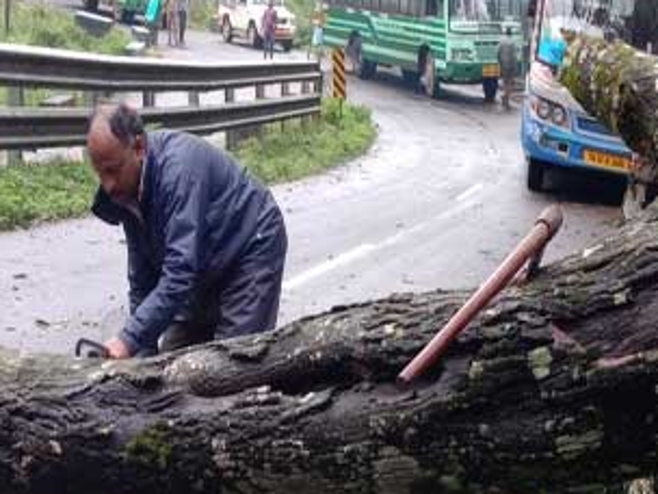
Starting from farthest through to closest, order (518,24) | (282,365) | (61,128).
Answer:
(518,24)
(61,128)
(282,365)

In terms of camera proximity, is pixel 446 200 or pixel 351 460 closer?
pixel 351 460

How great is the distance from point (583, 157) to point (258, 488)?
43.4 ft

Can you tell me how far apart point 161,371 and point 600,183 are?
14593 mm

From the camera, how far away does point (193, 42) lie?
41739 millimetres

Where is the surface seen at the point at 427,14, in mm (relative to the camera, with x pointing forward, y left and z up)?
(31974, -2336, 5504)

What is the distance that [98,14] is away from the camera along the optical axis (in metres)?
44.2

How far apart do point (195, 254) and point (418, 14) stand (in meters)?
28.2

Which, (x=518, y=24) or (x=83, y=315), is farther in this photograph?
(x=518, y=24)

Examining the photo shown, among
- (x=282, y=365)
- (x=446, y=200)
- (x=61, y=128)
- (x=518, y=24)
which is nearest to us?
(x=282, y=365)

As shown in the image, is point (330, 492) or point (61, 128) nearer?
point (330, 492)

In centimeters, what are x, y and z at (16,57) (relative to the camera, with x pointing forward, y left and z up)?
(1161, 255, 156)

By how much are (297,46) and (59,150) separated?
29.6 meters

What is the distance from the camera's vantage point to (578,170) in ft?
54.5

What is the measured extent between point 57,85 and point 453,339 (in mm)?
10300

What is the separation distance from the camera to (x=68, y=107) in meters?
13.5

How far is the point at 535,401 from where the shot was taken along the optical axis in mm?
2581

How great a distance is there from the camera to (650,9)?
16.9 metres

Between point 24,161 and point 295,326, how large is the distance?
9.88m

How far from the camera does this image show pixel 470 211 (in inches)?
568

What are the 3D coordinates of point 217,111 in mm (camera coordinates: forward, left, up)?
(16478, 1308, 1615)

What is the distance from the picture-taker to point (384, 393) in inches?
113

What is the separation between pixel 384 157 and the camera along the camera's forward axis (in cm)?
2030
